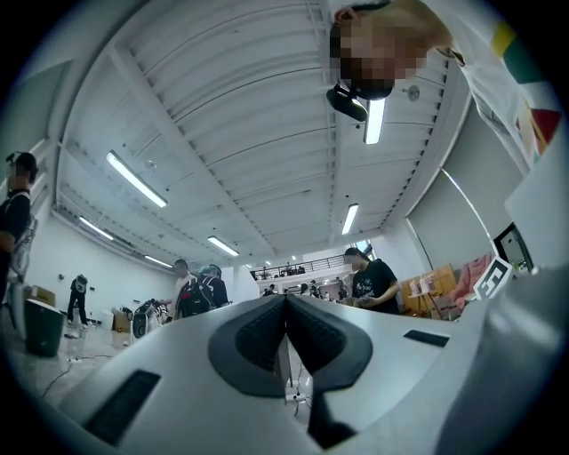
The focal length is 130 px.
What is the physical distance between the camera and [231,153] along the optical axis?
1.609 meters

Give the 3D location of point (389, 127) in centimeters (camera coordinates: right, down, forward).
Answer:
(152.7, -147.4, 135.6)

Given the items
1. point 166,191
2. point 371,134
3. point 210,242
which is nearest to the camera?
point 371,134

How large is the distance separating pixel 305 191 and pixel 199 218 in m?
2.281

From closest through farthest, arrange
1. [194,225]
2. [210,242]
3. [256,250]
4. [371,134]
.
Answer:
[371,134], [194,225], [210,242], [256,250]

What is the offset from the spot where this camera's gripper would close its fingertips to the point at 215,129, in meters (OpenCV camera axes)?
(-0.823, -1.259, 1.183)

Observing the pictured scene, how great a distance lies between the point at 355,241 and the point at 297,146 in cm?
360.1

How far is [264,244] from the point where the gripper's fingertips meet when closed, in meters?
3.814

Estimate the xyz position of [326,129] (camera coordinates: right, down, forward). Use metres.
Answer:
(0.550, -1.288, 1.448)

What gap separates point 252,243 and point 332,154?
3.073m

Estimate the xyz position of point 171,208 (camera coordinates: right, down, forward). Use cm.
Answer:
(-227.8, -43.2, 225.0)

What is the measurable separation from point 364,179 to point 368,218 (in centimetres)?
160.5

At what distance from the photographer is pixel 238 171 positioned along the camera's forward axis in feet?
6.173

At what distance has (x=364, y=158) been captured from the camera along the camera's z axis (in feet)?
6.019

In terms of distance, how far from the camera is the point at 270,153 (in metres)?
1.690

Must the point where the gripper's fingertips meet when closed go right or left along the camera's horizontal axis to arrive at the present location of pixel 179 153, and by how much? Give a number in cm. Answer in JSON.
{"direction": "left", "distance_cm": 129.8}

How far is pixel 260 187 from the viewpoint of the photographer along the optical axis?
2205 mm

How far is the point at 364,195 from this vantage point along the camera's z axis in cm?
259.7

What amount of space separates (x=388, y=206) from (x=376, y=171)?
5.014 ft

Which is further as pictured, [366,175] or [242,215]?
[242,215]

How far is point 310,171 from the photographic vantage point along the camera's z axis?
2029 mm

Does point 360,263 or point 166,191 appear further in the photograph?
point 166,191

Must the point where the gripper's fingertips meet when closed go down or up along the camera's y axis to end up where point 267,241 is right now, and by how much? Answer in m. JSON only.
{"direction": "down", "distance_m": 0.291}

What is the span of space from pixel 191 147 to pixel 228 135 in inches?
20.58

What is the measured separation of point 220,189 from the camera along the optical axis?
6.642 ft

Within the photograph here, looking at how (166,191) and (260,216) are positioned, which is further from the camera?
(260,216)

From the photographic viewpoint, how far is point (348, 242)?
162.68 inches
